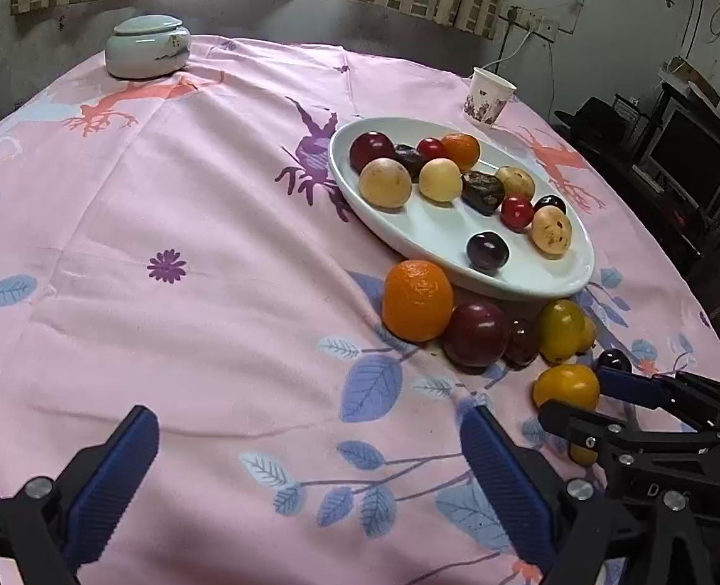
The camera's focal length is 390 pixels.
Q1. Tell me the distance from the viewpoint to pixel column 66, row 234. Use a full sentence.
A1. As far as I can tell, pixel column 66, row 234 is 0.209 metres from the camera.

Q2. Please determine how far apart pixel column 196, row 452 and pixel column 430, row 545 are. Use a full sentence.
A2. distance from pixel column 196, row 452 to pixel column 430, row 545 is roughly 0.114 metres

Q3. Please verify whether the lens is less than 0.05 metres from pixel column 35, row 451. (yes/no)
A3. No

